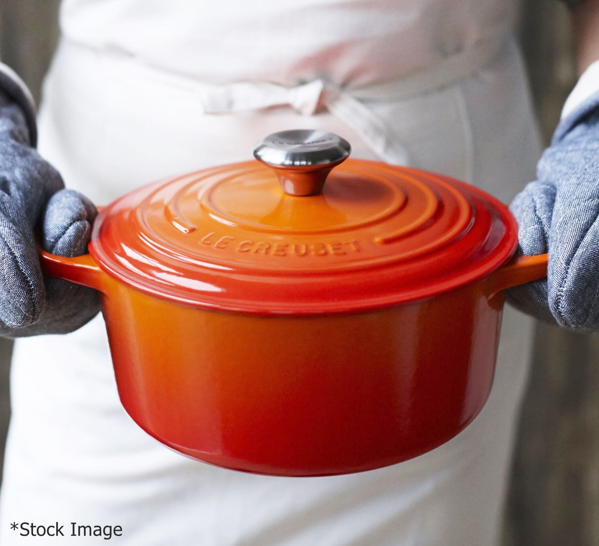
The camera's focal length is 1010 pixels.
Farther one, the domed lid at pixel (302, 233) or the apron tie? Reply in plain English.

Of the domed lid at pixel (302, 233) and the apron tie, the one farther from the camera is the apron tie.

Give me the depth of the stainless steel knob. Reply in plain English.

The camera sees the stainless steel knob at a depth of 23.0 inches.

Which of the orange enamelled cast iron pot and the point at (207, 40) is the camera farther from? Reply in plain English.

Out of the orange enamelled cast iron pot and the point at (207, 40), the one further from the camera is the point at (207, 40).

How far off is the pot side handle at pixel (73, 269) from whoever took this picture? Reply in plain English.

In this image, the depth of the pot side handle at pixel (73, 269) is roughly 23.7 inches.

I need to know: is the point at (324, 345) nearer the camera than the point at (249, 29) is? Reply YES or NO.

YES

depth of the point at (424, 62)
Reply in plain English.

The distance from the camera to the point at (424, 62) is 30.1 inches.

